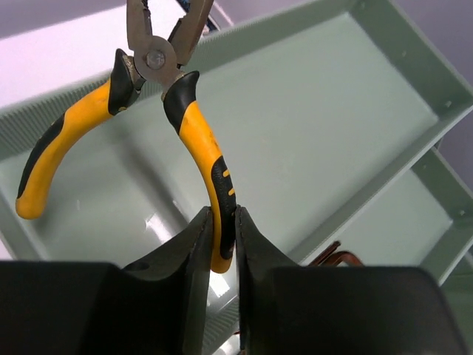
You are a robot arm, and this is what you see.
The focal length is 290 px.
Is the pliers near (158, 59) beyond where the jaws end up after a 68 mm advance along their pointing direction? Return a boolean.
false
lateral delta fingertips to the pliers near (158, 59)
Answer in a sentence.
In the left-right direction, the pliers near (158, 59) is displaced from the claw by 26 mm to the left.
